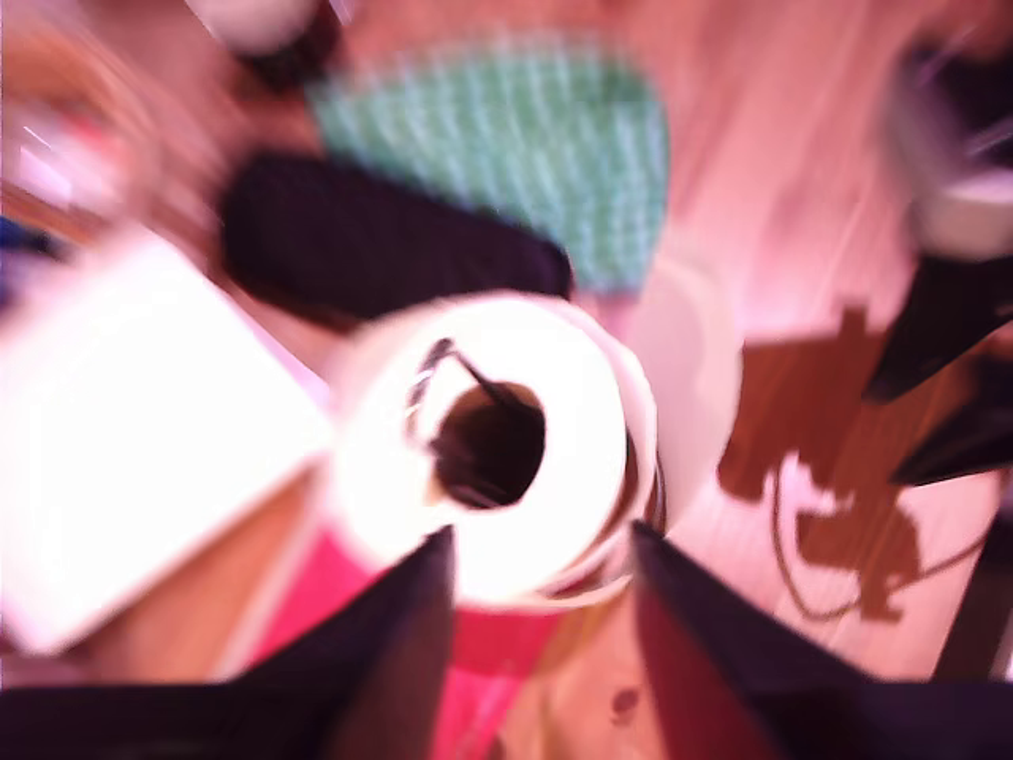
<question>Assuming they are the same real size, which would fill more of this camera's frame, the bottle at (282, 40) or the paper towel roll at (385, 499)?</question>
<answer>The paper towel roll.</answer>
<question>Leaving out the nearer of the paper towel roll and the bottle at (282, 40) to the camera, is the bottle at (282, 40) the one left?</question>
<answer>Yes.</answer>
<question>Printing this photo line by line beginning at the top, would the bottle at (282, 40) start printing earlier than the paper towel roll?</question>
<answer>Yes.</answer>
